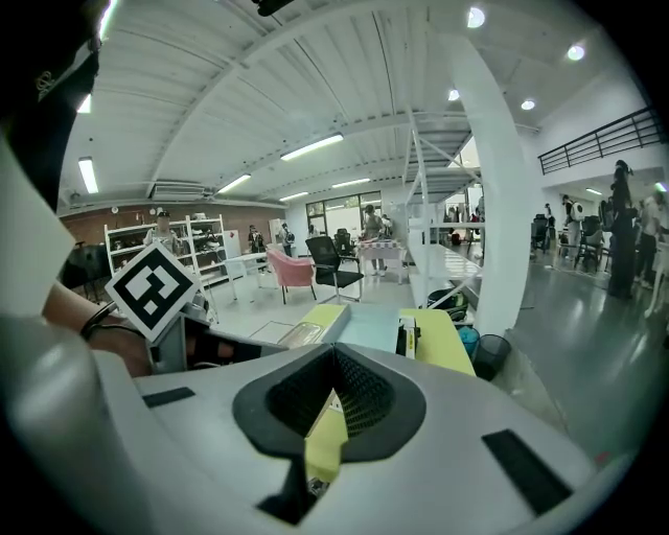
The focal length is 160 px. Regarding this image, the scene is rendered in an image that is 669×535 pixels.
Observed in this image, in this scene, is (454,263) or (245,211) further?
(245,211)

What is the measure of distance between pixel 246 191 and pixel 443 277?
5.882 m

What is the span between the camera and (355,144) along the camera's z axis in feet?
9.070

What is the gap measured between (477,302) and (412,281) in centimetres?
101.6

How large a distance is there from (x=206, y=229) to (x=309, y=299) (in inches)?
147.83

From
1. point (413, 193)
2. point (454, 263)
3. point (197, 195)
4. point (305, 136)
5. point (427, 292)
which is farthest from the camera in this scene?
point (197, 195)

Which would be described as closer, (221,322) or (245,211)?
(221,322)

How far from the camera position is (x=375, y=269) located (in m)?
3.567

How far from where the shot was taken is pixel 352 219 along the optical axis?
16.631 ft

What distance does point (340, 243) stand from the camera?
4767 millimetres

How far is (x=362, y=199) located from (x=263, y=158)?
10.504 ft

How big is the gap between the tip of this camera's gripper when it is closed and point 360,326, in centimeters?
33.9

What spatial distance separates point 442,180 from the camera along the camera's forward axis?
3.814 ft

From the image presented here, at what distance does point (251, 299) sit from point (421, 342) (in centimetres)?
292.9

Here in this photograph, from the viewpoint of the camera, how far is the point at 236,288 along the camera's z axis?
11.168 feet

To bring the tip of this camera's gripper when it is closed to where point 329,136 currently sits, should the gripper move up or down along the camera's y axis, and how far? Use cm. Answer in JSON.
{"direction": "up", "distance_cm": 200.2}

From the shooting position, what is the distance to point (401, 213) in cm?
485.9

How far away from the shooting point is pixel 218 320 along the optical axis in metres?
2.036

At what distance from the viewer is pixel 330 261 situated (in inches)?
84.09

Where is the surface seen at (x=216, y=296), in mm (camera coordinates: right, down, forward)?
(-2603, 625, 3033)

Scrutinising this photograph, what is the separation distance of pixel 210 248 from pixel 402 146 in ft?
17.689

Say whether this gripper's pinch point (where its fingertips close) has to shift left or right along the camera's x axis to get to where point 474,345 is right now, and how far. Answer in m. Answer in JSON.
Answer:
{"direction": "right", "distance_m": 0.938}

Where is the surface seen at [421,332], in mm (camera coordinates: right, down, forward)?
(306, 226, 489)

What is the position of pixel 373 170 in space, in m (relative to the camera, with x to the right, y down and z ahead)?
(1.064, -2.609, 3.784)

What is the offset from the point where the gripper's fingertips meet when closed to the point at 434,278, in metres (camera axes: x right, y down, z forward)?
(0.766, 0.025, 0.974)

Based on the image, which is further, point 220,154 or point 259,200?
point 259,200

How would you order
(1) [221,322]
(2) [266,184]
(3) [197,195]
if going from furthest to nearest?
(2) [266,184] > (3) [197,195] > (1) [221,322]
